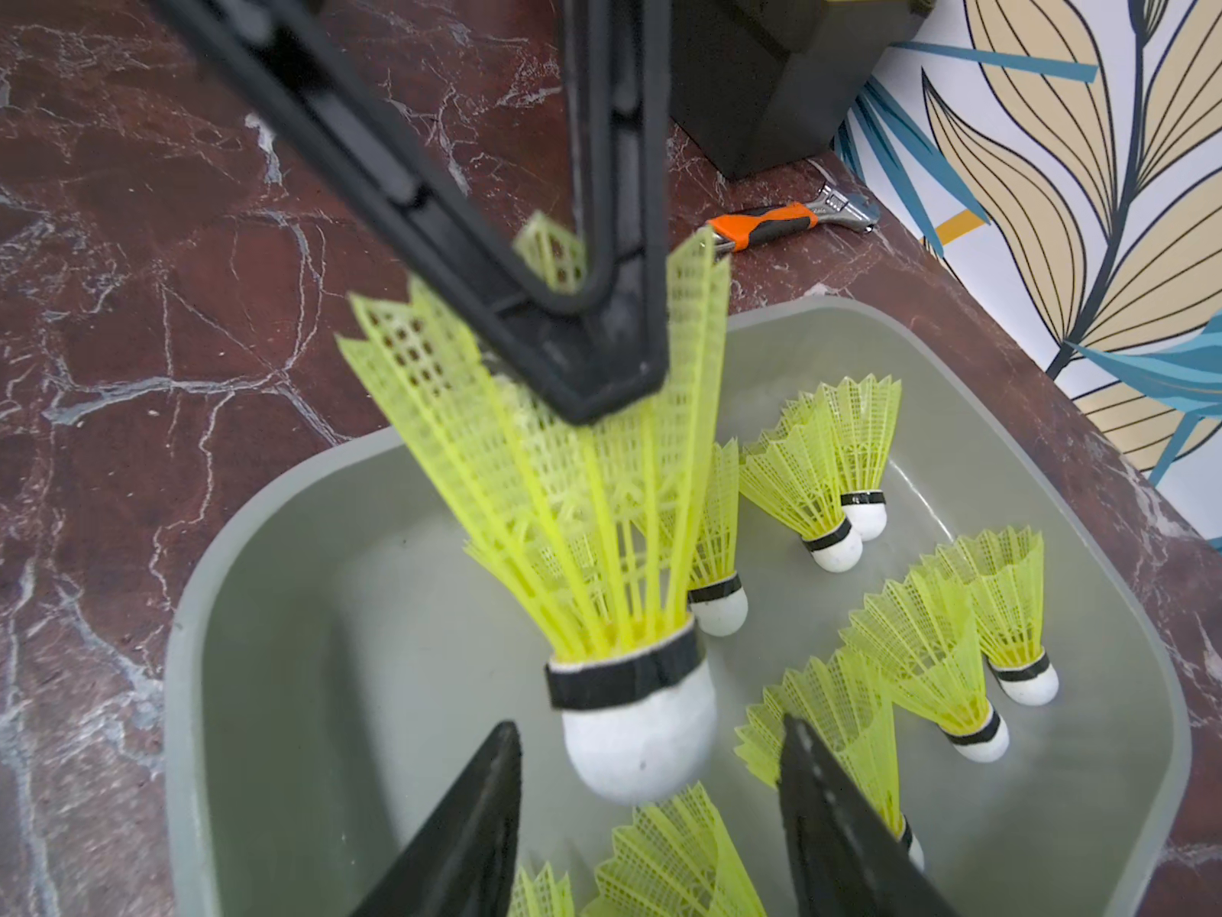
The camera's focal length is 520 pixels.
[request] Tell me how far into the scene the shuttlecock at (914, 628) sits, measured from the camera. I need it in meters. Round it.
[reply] 0.26 m
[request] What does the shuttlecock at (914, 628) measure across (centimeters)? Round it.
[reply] 4 cm
